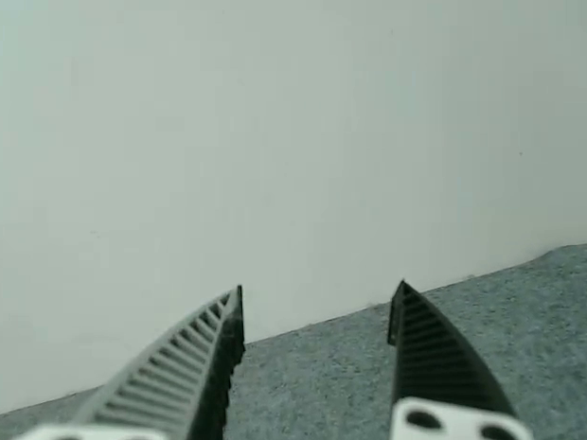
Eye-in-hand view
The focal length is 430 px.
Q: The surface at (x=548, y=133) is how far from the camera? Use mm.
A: 487
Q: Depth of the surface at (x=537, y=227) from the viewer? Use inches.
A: 20.3
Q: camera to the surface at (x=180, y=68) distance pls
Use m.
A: 0.431
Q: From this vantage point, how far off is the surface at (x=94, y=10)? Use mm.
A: 409
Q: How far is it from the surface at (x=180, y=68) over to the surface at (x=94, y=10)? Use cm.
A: 9.3
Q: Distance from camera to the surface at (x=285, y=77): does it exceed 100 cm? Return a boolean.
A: False
